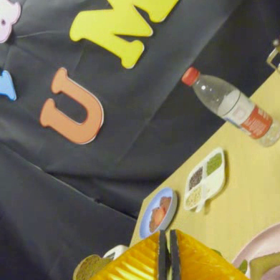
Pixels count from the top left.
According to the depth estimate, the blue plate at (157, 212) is 70.1 cm from the camera.
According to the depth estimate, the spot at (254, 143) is 49.2 cm from the camera.
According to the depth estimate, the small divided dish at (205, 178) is 57.7 cm from the camera.
